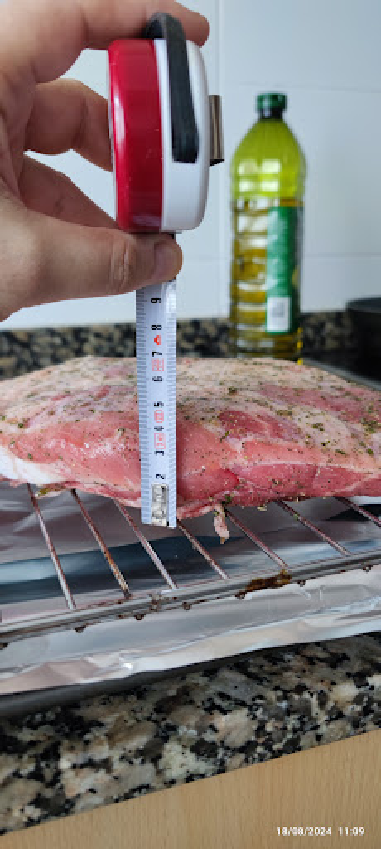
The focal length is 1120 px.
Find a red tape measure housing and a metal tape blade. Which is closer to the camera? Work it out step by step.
Red tape measure housing: pixel (136, 135), depth ≈ 45.0 cm
Metal tape blade: pixel (156, 402), depth ≈ 52.6 cm
Depths: 45.0 < 52.6
Answer: red tape measure housing
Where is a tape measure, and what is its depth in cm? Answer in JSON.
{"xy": [159, 203], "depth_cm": 46.3}
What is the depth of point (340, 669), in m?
0.50
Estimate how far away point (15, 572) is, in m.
0.54
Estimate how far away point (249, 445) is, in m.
0.57
